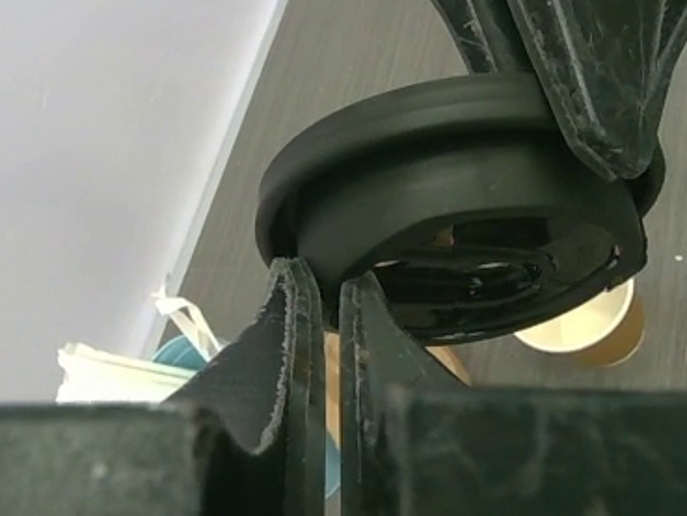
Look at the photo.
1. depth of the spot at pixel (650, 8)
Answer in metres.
0.129m
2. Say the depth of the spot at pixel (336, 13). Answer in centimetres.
85.9cm
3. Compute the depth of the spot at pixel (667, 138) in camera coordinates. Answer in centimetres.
56.8cm
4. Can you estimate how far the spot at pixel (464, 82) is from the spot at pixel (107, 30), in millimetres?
726mm
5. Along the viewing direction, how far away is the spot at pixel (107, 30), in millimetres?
760mm
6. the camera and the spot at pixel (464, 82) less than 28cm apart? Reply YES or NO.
YES
